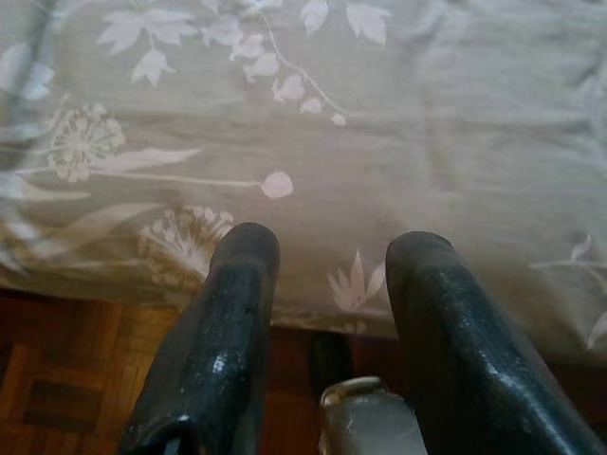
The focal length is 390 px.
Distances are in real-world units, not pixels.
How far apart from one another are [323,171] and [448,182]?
0.088m

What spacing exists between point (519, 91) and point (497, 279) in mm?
140

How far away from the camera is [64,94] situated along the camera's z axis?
283mm

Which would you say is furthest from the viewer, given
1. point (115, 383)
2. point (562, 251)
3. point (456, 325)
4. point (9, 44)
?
point (115, 383)

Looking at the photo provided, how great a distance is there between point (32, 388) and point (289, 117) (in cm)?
73.9

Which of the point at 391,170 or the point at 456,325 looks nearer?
the point at 456,325

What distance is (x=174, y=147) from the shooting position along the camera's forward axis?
0.273 meters

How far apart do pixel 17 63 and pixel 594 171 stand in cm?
43.2

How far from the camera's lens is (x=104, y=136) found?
27.6cm

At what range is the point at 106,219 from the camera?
0.275 metres

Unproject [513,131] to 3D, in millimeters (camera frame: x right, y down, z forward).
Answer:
(152, -71, 271)

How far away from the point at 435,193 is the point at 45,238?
288 millimetres

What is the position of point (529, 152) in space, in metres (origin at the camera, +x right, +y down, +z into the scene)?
(0.162, -0.055, 0.268)

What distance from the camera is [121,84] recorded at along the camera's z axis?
0.924ft

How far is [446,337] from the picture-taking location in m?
0.064

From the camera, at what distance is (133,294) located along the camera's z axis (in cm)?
30.9

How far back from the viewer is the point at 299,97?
0.278m

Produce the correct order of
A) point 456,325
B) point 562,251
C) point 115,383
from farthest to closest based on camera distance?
1. point 115,383
2. point 562,251
3. point 456,325

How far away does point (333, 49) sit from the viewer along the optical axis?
284 millimetres

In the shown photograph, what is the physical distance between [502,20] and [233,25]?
0.207 m

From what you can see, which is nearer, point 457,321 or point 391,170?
point 457,321

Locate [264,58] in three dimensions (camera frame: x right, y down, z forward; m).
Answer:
(-0.030, -0.129, 0.284)
